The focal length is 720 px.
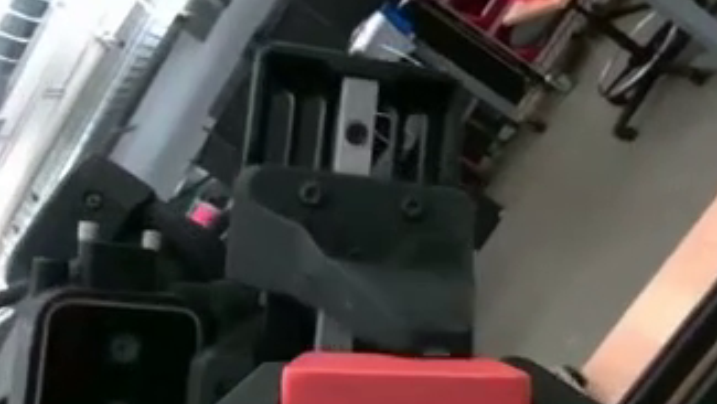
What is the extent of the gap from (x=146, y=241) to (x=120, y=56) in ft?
15.516

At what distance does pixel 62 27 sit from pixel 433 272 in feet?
14.913

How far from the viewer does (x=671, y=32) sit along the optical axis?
9.736 feet

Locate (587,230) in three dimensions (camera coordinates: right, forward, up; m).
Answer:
(0.871, 2.802, -0.115)

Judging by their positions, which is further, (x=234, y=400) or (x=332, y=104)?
(x=332, y=104)

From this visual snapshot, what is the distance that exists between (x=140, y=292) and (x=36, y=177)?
4.828 m

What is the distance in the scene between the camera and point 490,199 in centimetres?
397.7

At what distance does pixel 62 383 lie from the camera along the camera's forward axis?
185mm

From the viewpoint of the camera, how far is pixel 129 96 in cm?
476.3

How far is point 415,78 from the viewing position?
20.7 cm

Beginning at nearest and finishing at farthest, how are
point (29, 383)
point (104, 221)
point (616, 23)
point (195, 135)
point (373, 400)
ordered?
point (373, 400)
point (29, 383)
point (104, 221)
point (616, 23)
point (195, 135)

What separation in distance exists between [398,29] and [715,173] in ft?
6.541

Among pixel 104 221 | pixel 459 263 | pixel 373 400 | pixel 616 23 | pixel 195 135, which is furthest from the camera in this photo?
pixel 195 135

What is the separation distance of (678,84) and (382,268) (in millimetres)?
3026

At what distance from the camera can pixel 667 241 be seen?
2266 millimetres

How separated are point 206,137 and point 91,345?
4605 mm

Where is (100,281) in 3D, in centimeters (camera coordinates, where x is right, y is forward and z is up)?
(-7.5, 20.3, -2.3)

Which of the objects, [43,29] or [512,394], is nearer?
[512,394]

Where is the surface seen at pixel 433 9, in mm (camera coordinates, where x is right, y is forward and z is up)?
(388, 3938, 1006)

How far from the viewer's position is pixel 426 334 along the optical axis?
0.390ft

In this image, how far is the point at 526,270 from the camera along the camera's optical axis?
10.186ft

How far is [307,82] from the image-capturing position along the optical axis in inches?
7.90
